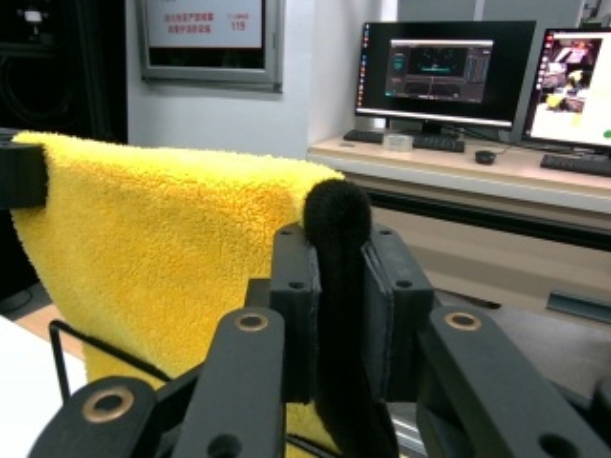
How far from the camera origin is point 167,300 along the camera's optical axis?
141 mm

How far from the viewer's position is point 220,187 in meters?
0.113

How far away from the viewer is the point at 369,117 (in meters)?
1.733

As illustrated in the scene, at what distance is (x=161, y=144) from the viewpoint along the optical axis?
1.694 m

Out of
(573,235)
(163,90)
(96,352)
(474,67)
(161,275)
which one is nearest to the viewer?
(161,275)

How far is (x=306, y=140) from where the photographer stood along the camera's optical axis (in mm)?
1404

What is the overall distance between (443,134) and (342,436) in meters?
1.731

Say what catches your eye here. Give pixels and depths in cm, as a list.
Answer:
- cloth [337, 237]: 9.2 cm

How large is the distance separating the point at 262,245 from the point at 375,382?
0.044 m

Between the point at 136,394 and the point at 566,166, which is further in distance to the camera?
the point at 566,166

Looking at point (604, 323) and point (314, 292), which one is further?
point (604, 323)

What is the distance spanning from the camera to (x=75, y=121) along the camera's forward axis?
144.9 centimetres

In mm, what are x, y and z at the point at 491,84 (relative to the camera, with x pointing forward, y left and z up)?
(1476, -658, 511)

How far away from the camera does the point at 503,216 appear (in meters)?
0.903

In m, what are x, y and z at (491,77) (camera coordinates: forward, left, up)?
(1.470, -0.656, 0.536)

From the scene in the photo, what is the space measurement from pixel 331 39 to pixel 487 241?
84.3 centimetres

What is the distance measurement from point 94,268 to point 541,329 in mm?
1939

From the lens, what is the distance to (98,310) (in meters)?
0.164
